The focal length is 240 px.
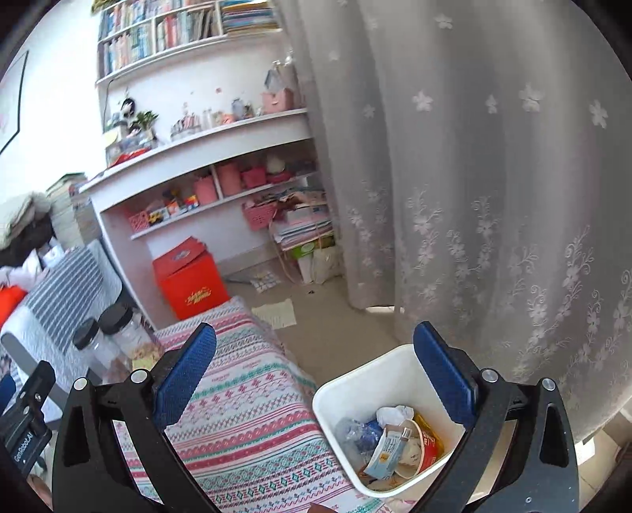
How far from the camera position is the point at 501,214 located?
337 millimetres

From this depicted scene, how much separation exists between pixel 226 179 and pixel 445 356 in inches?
44.09

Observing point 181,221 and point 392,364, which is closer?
point 392,364

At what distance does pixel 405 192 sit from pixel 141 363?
27.17 inches

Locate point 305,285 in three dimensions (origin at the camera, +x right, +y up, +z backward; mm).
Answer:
(-52, -124, -1114)

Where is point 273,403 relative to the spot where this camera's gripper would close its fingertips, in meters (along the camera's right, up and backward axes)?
(-0.073, -0.205, -0.220)

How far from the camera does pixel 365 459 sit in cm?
40.6

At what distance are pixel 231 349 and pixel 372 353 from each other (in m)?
0.442

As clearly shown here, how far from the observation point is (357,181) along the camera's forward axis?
659 millimetres

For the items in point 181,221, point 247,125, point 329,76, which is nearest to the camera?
point 329,76

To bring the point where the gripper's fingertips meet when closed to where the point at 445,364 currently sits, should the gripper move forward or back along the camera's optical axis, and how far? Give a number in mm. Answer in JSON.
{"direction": "back", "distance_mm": 54}

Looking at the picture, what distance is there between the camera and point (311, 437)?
288 millimetres

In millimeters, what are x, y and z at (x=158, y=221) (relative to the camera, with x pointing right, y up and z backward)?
(-732, 167, -952)

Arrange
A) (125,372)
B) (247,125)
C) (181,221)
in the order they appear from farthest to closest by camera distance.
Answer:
(181,221)
(247,125)
(125,372)

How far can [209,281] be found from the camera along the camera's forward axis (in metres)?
0.942

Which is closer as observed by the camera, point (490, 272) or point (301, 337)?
point (490, 272)

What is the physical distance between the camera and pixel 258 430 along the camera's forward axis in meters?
0.306

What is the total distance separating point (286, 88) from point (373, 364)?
86.3 cm

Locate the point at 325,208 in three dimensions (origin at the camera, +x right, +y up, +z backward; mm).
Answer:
(37, 208, -1015)

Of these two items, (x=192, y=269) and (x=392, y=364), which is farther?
(x=192, y=269)

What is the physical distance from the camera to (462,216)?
425 mm

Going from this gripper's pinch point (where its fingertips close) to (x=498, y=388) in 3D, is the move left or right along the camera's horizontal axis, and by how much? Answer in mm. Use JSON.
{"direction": "right", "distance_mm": 58}

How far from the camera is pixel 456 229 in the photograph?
0.445 metres

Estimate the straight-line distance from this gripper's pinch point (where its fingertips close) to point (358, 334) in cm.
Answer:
72.0

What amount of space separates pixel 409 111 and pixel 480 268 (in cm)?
35.4

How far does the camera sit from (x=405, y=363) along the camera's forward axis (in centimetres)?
40.8

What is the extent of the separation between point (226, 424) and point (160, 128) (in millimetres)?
1240
